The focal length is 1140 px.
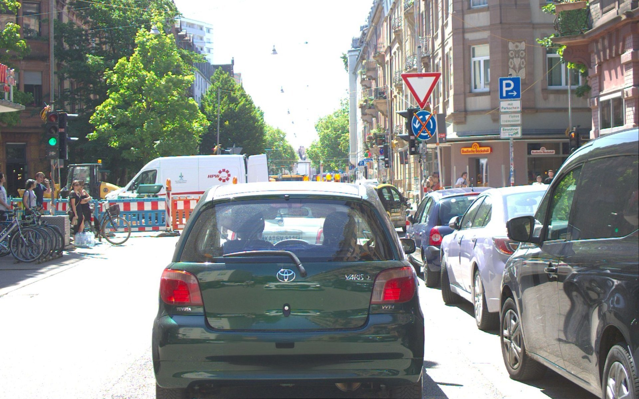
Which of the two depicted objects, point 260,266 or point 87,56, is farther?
point 87,56

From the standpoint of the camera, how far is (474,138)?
47.4 m

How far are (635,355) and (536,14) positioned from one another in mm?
43069

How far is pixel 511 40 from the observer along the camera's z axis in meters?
47.4

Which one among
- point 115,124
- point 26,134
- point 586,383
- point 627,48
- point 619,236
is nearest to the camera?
point 619,236

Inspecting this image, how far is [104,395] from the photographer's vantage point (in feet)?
27.2

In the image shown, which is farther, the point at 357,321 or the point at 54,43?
the point at 54,43

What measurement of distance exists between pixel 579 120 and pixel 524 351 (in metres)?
40.2

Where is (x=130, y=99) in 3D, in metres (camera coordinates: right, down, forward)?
(-8.75, -4.46, 53.33)

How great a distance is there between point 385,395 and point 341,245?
1.13 meters

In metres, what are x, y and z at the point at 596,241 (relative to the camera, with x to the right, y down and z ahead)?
(1.66, 0.27, 6.77)

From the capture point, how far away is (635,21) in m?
22.1

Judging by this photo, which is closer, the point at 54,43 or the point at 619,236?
the point at 619,236

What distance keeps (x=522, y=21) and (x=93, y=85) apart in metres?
30.8

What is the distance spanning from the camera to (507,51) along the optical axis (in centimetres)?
4753

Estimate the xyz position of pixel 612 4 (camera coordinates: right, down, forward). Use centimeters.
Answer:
(620, -399, 2396)

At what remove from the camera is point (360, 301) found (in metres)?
6.60

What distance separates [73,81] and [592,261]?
59980mm

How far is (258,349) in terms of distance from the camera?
255 inches

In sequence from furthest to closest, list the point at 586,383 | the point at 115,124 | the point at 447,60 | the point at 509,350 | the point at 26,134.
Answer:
the point at 26,134 > the point at 447,60 > the point at 115,124 > the point at 509,350 > the point at 586,383

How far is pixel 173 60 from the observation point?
54.4 metres

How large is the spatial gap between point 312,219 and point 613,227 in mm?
3226

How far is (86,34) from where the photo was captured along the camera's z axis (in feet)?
192
